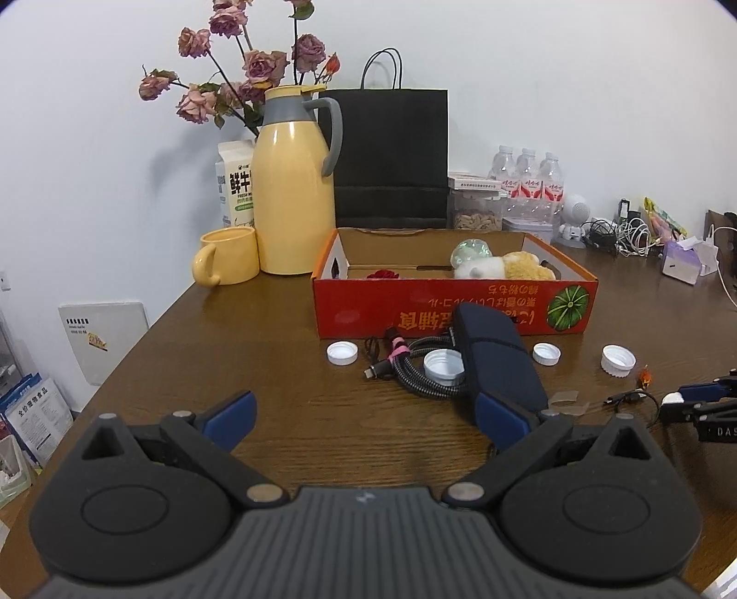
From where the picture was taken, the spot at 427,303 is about 0.349 metres away.
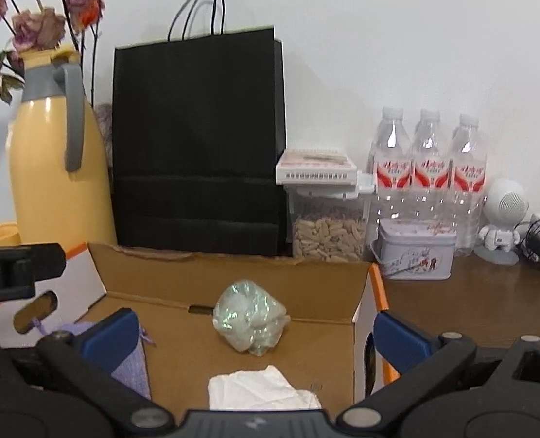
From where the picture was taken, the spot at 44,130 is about 0.361 metres away.
